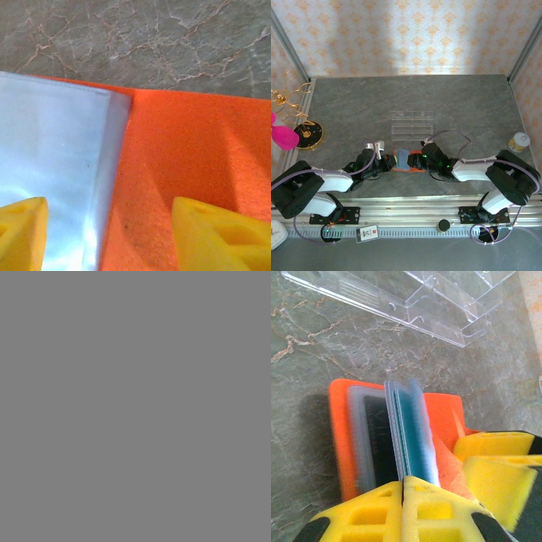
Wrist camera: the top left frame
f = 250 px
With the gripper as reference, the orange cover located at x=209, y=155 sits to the right.
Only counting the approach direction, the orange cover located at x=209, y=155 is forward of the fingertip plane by 0.010 metres.
